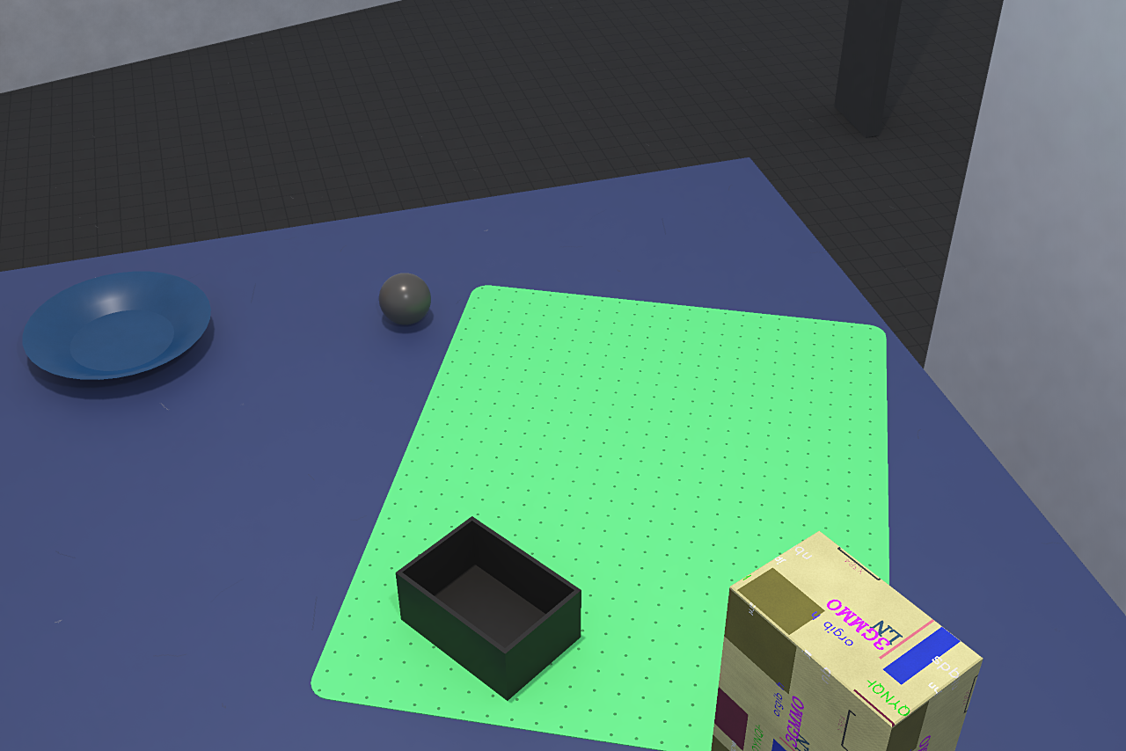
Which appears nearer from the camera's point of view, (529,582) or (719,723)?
(719,723)

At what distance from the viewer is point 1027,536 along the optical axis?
35.20 inches

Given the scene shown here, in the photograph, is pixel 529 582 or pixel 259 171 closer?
pixel 529 582

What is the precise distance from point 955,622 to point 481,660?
30.4cm

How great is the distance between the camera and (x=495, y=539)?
83.5cm

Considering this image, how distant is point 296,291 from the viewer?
112.4cm

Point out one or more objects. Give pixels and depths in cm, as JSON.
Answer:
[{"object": "tray", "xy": [492, 604], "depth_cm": 84.3}]

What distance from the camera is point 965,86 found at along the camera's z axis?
285.6cm

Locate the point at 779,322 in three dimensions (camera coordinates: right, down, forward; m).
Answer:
(0.180, -0.044, 1.086)

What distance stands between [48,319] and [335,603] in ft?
1.304

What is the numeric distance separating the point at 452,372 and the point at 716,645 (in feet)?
1.083

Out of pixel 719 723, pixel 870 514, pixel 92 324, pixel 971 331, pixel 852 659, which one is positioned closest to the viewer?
pixel 852 659

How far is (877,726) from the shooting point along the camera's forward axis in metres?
0.582

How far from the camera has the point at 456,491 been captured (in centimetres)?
92.9

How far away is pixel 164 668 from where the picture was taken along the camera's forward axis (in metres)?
0.808

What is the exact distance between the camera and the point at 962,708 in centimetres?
62.1

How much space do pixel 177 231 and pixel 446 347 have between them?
149.8cm

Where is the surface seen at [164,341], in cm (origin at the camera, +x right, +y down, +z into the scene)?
(-32.3, -2.7, 106.2)
